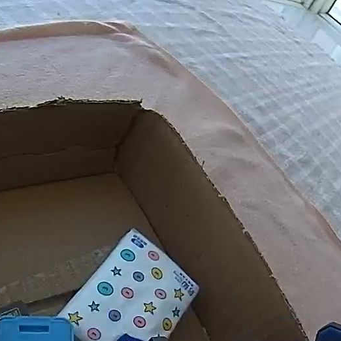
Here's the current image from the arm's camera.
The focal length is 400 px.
Estimate the real-world distance between the cardboard box at x=204, y=182 and the point at x=303, y=300. Answer in centimeters. Roughly is fine. Just the number.
15

What's the camera depth reading for the star-patterned tissue pack at x=130, y=306 (centimeters)? Roughly is fine. Just the number.
20

Estimate the true distance between the point at x=211, y=124 and the star-patterned tissue pack at x=130, y=306. Answer in centimeters. Roughly is fine. Just the number.
25

Judging from the image, how far is the point at x=15, y=340 from the point at x=94, y=24 (centimeters)? Roughly is fine. Just the number.
40

How much farther than the cardboard box at x=204, y=182 is the point at x=94, y=24 from the camera (centimeters)? Roughly is fine. Just the number.
21

How far off is the point at x=114, y=192 from whoever took this picture (centimeters)? Roughly is fine. Just the number.
28

How far off is the point at x=123, y=307 from whoever took this picture (centimeters)? Roughly is fine. Just the number.
19

